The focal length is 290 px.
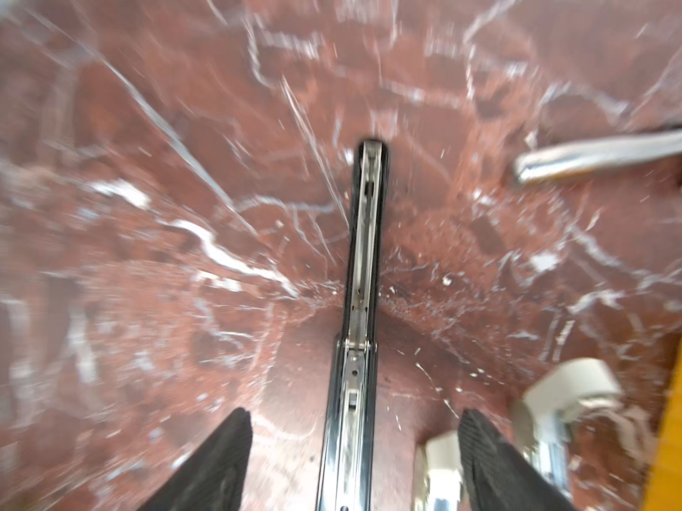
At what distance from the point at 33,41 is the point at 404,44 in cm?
34.9

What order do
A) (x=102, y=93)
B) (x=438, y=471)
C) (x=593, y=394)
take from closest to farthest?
(x=593, y=394) < (x=438, y=471) < (x=102, y=93)

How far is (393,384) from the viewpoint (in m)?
0.207

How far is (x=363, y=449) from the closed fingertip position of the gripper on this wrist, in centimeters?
10.2

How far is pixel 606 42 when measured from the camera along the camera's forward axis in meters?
0.254

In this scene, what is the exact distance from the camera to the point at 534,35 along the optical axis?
0.260 metres

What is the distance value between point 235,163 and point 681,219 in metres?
0.364

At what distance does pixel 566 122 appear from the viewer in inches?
9.47

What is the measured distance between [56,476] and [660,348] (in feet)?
1.438

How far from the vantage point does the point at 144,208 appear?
0.244m

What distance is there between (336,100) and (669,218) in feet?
0.940

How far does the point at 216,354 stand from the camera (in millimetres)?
218

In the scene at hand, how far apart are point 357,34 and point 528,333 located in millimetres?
283

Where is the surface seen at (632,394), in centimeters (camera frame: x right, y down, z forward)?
(20.8, 9.3, 19.6)

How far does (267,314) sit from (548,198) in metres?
0.240

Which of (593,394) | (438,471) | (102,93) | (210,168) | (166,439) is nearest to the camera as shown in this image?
(593,394)

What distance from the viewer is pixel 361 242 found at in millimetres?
202

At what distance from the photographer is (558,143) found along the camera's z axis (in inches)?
9.33

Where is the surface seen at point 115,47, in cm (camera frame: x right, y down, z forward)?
(-21.0, -18.2, 27.9)

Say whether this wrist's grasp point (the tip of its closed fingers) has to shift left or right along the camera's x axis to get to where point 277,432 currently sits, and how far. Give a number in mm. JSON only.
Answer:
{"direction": "left", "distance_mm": 47}

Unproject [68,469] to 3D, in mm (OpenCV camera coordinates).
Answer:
(-190, 140, 207)

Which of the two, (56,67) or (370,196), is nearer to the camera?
(370,196)

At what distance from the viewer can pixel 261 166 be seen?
0.811ft

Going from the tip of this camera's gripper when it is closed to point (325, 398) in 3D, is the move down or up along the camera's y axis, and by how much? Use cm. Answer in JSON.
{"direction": "down", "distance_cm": 4.5}

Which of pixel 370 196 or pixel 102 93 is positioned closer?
pixel 370 196

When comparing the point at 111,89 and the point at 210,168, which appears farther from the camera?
the point at 111,89

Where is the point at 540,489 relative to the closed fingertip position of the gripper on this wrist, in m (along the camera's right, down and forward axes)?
(0.040, -0.004, -0.035)
